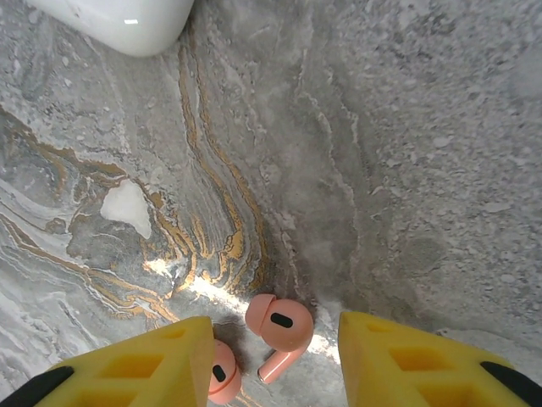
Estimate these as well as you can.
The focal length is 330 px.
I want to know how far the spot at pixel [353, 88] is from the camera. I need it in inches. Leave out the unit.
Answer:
3.6
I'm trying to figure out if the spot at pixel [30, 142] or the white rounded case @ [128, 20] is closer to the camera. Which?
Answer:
white rounded case @ [128, 20]
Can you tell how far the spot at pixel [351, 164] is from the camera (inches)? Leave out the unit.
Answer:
3.8
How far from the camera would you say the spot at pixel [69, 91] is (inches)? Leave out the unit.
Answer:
4.5
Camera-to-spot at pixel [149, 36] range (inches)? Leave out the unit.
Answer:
3.5
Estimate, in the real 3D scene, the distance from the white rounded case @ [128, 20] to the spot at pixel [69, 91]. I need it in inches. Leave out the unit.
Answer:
1.8
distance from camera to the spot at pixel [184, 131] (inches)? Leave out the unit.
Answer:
4.2
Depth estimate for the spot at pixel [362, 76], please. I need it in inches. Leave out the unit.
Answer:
3.6
